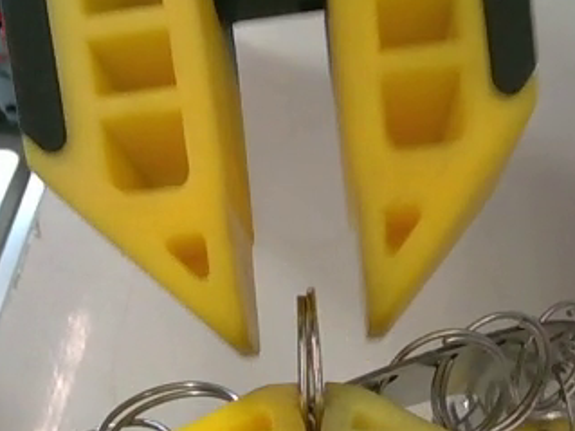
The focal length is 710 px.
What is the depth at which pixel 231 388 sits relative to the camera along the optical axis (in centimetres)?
30.0

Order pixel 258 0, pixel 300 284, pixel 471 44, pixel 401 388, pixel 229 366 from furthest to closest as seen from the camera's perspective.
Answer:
pixel 300 284 > pixel 229 366 > pixel 401 388 > pixel 258 0 > pixel 471 44

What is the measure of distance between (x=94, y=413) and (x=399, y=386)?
12.4cm

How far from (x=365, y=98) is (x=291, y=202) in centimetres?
26.1

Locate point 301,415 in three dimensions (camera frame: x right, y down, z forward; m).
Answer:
(0.002, 0.023, 0.083)

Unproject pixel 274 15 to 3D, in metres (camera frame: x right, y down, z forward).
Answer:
(-0.003, -0.042, 0.148)

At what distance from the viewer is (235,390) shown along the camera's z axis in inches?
11.86

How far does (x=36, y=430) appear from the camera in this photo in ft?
0.960

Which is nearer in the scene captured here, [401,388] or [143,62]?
[143,62]

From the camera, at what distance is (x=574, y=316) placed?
1.038ft

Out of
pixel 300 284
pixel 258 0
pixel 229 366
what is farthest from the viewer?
pixel 300 284

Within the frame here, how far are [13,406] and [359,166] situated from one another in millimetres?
254

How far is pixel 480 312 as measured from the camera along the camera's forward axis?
32.0cm

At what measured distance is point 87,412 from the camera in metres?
0.297

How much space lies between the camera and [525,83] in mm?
91

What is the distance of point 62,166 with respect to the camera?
0.306ft

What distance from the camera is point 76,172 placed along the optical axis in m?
0.093

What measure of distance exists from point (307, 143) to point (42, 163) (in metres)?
0.284

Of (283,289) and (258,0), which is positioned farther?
(283,289)

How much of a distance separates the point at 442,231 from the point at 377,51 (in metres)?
0.025

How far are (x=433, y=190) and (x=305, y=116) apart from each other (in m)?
0.295

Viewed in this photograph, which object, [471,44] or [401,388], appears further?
[401,388]

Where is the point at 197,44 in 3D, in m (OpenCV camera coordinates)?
(-0.012, -0.022, 0.092)
